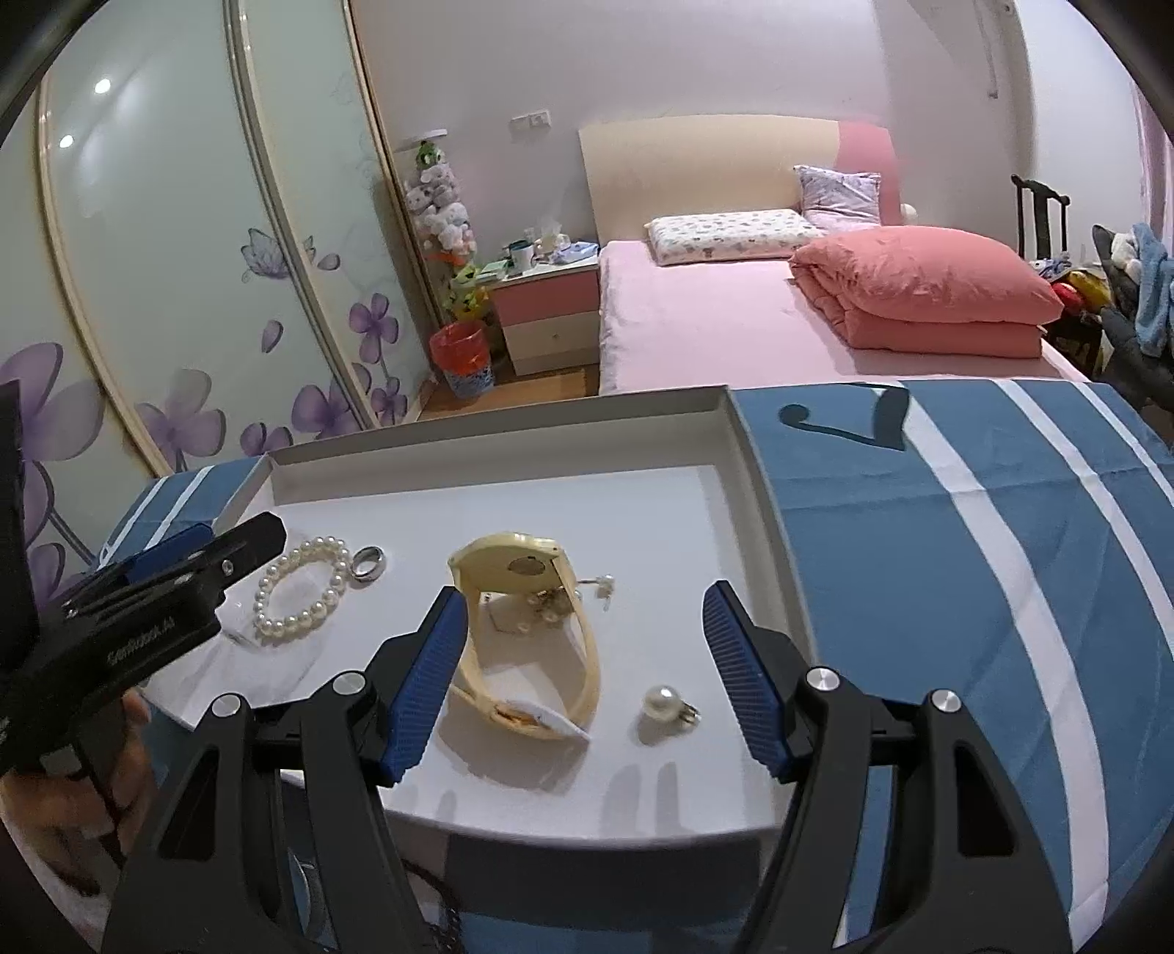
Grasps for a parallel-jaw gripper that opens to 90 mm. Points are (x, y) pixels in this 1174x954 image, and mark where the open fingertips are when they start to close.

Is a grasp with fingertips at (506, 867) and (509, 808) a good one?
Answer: Yes

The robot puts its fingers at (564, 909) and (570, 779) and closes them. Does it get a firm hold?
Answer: Yes

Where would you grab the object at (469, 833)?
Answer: [[506, 867], [514, 806]]

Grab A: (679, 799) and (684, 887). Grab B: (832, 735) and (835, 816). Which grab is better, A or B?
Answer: A

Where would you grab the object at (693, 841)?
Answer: [[675, 806], [682, 881]]

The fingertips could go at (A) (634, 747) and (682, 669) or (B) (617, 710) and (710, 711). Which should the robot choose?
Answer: A

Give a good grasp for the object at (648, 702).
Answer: [[645, 750], [692, 674]]

